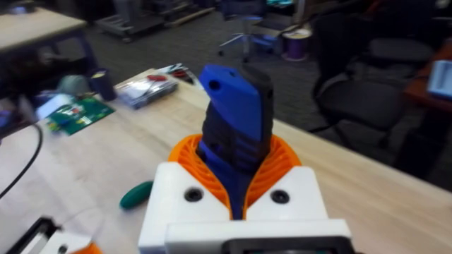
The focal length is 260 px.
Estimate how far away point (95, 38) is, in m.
3.860
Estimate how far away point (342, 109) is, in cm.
142.6
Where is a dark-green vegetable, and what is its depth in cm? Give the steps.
Pixel: (135, 195)
Edge pixels: (133, 188), (142, 202)
Apparent size = sqrt((142 - 133)^2 + (202 - 188)^2) = 17 px
Real size ≈ 3.8 cm
Distance = focal length * real size / apparent size = 260 * 3.8 / 17 = 58.1 cm
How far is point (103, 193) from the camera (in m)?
0.606
